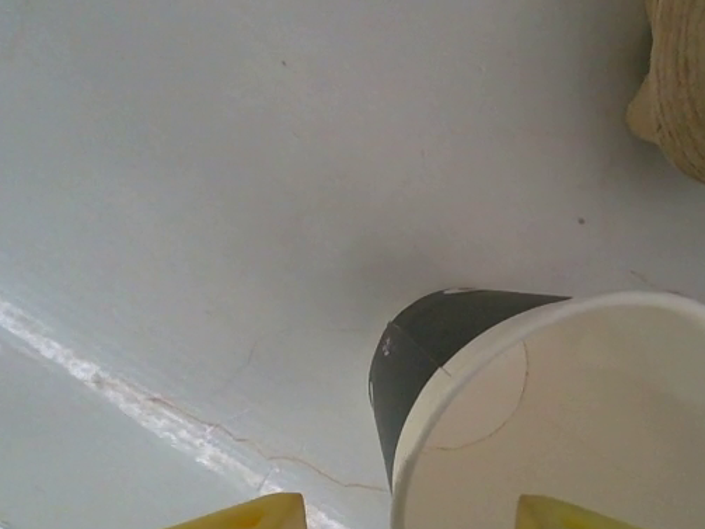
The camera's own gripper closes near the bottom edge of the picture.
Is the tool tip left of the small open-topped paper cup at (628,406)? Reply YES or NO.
YES

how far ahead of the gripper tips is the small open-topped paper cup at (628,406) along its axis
2.2in

